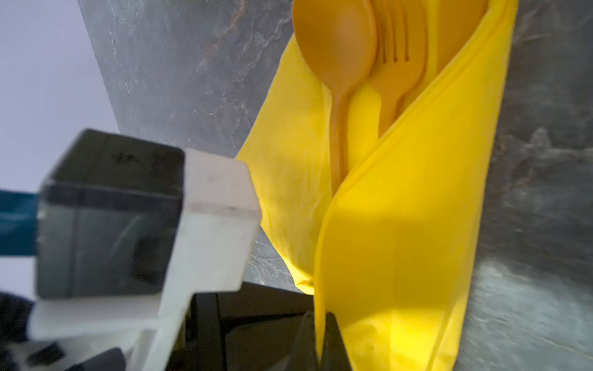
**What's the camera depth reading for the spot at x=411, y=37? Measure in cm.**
about 9 centimeters

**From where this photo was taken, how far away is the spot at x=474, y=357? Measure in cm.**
about 12 centimeters

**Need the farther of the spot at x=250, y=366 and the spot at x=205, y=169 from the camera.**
the spot at x=250, y=366

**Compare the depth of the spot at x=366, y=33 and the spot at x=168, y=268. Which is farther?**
the spot at x=366, y=33

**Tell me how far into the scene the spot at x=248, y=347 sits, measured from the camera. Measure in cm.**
about 11 centimeters

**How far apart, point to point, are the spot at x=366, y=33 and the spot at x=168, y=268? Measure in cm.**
about 10 centimeters

